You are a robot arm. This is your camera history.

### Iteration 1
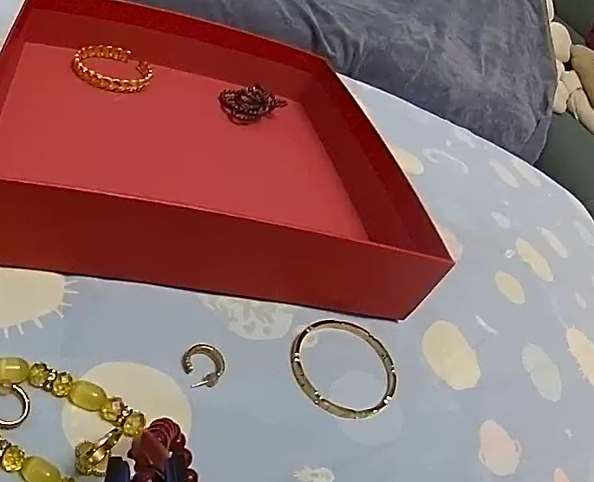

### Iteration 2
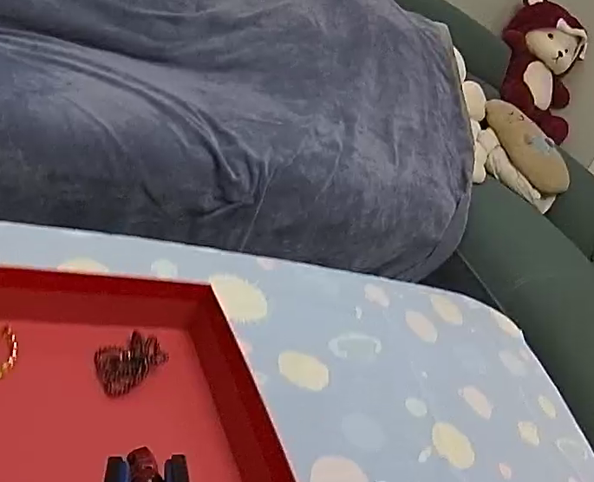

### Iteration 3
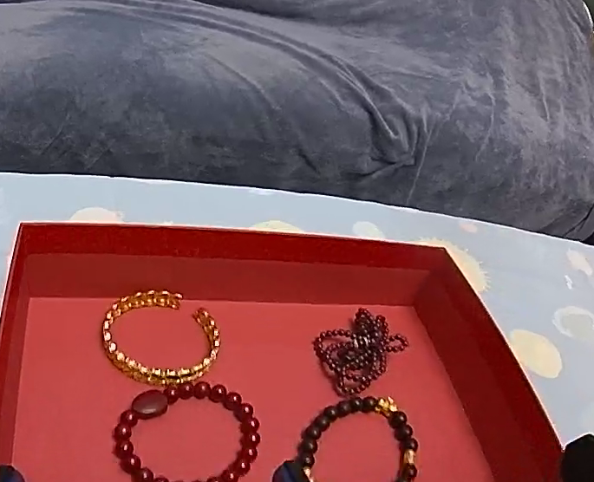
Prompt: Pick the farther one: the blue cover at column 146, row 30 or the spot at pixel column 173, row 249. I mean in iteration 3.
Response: blue cover at column 146, row 30

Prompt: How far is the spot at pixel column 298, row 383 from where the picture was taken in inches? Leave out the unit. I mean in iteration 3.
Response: 10.3

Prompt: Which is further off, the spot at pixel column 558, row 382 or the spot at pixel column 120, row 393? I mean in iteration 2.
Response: spot at pixel column 558, row 382

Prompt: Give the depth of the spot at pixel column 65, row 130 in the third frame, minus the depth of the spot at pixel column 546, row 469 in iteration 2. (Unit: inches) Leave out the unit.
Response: 7.8

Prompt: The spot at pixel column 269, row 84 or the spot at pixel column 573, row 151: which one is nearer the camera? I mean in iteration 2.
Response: spot at pixel column 269, row 84

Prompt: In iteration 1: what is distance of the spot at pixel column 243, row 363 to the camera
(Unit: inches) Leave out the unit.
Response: 9.1

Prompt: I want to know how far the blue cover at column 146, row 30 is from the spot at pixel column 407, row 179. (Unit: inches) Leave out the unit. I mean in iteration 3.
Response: 19.6

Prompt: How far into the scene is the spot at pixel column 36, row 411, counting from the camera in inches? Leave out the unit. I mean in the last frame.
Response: 8.0

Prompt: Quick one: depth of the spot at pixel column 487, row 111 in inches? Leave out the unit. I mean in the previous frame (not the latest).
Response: 75.1

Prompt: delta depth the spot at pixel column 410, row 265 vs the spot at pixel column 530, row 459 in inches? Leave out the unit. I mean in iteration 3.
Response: 3.5

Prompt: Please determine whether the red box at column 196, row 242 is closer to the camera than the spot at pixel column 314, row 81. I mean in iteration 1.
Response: Yes.

